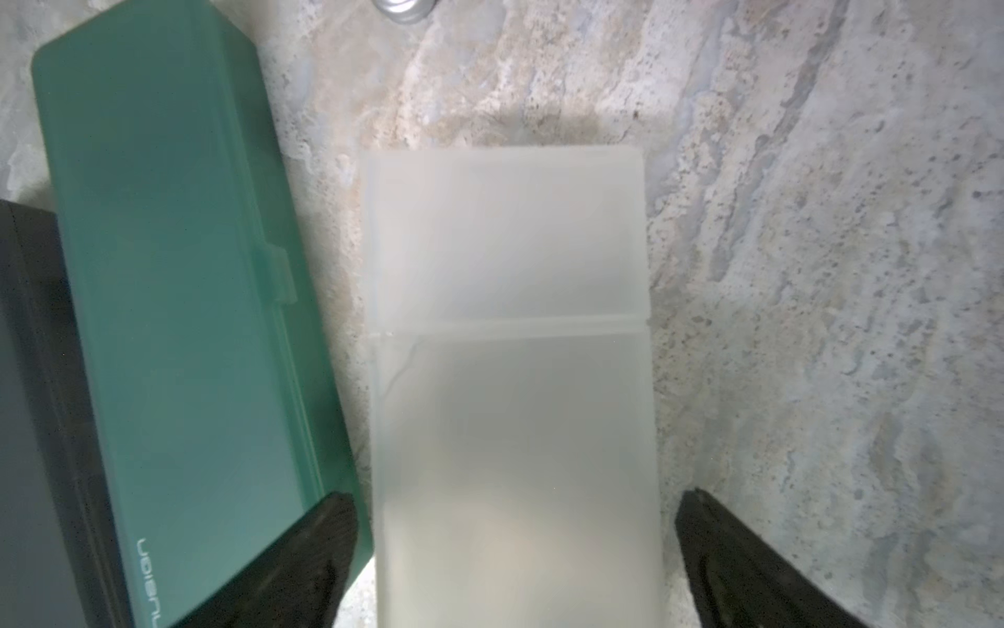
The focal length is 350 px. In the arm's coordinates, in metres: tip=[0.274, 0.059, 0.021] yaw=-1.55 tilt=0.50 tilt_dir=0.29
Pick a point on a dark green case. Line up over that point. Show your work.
Dark green case: at (225, 439)
Where the gripper would land: (520, 475)
Gap right in the picture ≈ -0.089 m
Gap up in the picture ≈ 0.013 m
Picture right, in the arm's axes = (cos(yaw), sin(yaw)) = (cos(-1.55), sin(-1.55)) = (0.021, -1.000)
Picture up, in the arm's axes = (-sin(yaw), cos(yaw)) = (1.000, 0.021)
Move = gap right · picture right + gap up · picture up = -0.089 · (0.021, -1.000) + 0.013 · (1.000, 0.021) = (0.011, 0.089) m
Goal = tip + move = (0.274, 0.059) + (0.011, 0.089) = (0.285, 0.148) m
Distance to move = √(0.011² + 0.089²) = 0.090 m
Lined up before the move (within 0.02 m)? 0.090 ≥ 0.02, so no
